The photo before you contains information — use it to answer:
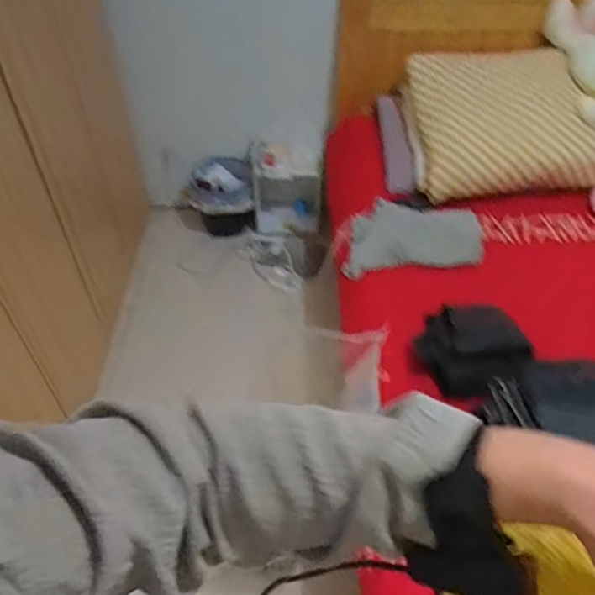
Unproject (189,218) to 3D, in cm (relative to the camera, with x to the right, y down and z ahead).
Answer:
(-40.3, -29.7, 213.9)

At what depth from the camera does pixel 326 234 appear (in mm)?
2415

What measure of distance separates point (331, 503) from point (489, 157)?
1.845 metres

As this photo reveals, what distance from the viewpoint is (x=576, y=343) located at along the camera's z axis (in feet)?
5.702

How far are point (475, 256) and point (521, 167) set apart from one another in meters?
0.457

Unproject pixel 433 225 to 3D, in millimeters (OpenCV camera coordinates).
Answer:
(391, -207, 1648)

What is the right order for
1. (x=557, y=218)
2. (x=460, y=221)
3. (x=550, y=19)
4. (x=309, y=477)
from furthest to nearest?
(x=550, y=19)
(x=557, y=218)
(x=460, y=221)
(x=309, y=477)

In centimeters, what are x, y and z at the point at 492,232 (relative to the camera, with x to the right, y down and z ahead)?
(61.8, -20.6, 181.1)

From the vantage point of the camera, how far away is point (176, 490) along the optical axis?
0.323 meters

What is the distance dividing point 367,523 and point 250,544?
81mm

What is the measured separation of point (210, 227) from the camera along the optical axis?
86.20 inches

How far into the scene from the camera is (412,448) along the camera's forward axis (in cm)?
31.8

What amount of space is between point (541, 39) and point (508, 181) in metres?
0.722

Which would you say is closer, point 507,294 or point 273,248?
point 507,294

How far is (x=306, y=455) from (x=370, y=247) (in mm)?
1365

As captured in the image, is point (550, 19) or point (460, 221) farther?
point (550, 19)

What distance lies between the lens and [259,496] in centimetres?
34.1

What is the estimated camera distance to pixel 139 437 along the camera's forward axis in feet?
1.137

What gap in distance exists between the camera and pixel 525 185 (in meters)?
1.921

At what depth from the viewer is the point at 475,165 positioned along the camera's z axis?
6.373ft

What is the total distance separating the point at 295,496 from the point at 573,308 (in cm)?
164.9

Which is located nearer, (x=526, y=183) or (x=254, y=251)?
(x=526, y=183)

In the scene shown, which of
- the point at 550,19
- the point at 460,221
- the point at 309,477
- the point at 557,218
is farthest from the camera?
the point at 550,19
